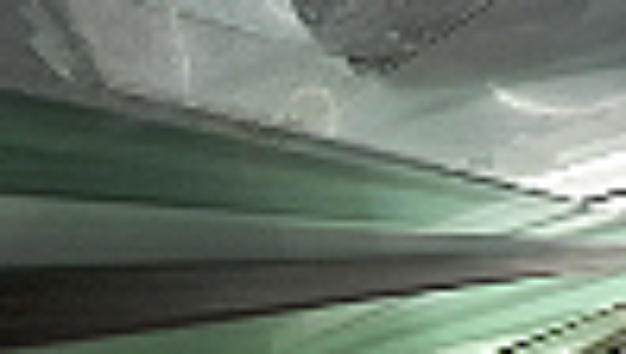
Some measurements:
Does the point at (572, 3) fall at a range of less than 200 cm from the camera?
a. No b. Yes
b. Yes
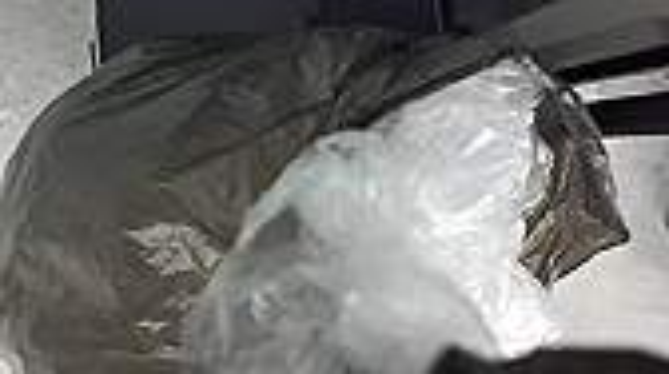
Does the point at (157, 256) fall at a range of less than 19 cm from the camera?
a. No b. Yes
b. Yes
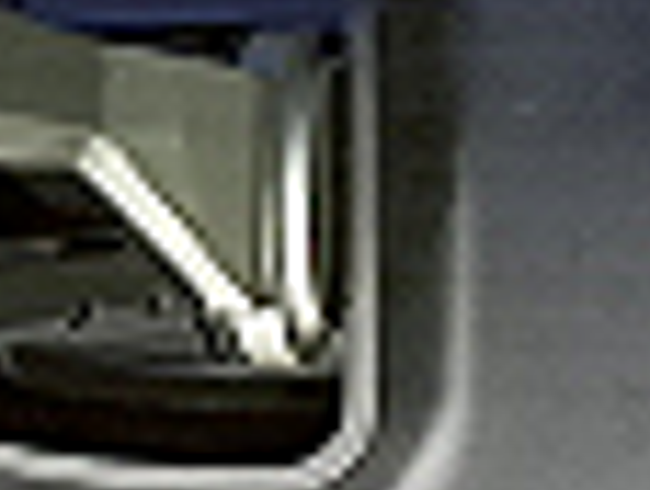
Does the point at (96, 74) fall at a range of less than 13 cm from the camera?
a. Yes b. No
b. No
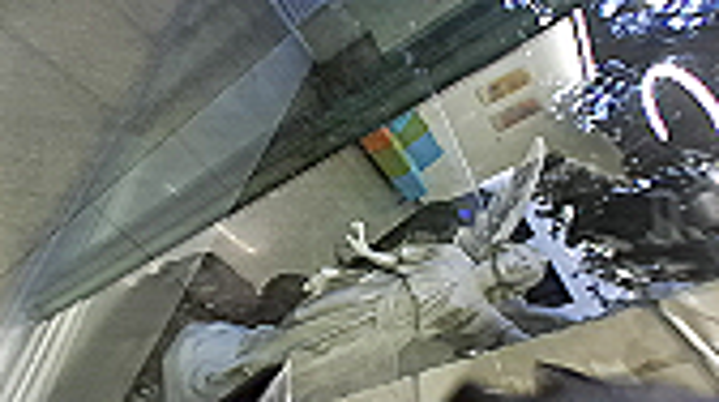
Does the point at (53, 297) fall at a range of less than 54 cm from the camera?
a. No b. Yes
a. No
